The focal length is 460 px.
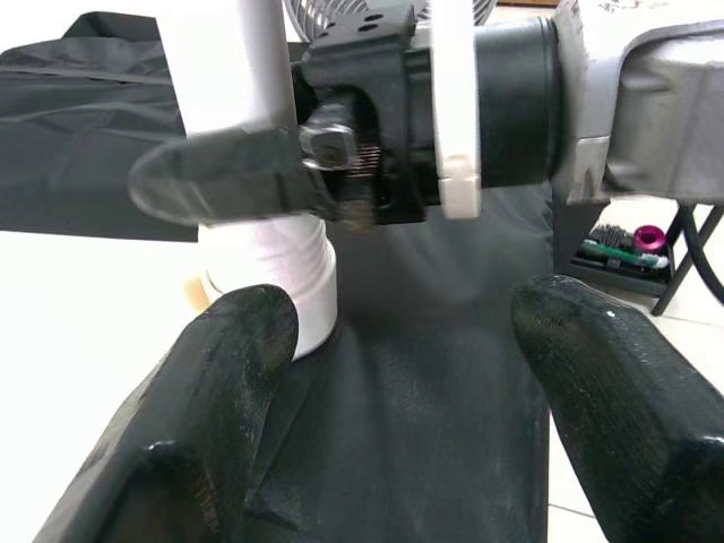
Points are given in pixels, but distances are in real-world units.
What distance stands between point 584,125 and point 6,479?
0.236m

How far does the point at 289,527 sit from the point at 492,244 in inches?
7.84

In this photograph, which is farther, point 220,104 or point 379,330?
point 379,330

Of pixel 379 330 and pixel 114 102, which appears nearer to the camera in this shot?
pixel 379 330

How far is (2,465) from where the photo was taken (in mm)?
182

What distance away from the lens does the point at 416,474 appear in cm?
18.9

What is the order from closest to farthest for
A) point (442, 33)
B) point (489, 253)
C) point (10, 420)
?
point (442, 33), point (10, 420), point (489, 253)

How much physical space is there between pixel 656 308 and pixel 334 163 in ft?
3.327

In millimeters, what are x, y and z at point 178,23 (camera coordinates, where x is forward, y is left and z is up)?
(129, 53, 69)

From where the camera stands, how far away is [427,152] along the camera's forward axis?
12.3cm

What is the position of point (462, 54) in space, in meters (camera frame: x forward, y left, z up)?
(0.112, -0.023, 0.053)

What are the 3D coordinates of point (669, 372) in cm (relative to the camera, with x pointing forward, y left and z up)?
(6.1, -4.0, -1.4)

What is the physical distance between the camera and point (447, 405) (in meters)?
0.213

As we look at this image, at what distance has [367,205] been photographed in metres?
0.129

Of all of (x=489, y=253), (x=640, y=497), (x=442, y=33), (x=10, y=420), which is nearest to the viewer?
(x=640, y=497)

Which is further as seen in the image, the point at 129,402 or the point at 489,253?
the point at 489,253

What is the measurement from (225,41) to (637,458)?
13.6 centimetres

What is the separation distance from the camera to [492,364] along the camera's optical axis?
229mm

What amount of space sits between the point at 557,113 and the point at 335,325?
163mm

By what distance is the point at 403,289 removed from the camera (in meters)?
0.269

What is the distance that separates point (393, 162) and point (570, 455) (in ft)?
0.267

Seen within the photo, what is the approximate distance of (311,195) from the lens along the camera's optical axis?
12.8 cm

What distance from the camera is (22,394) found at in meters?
0.205
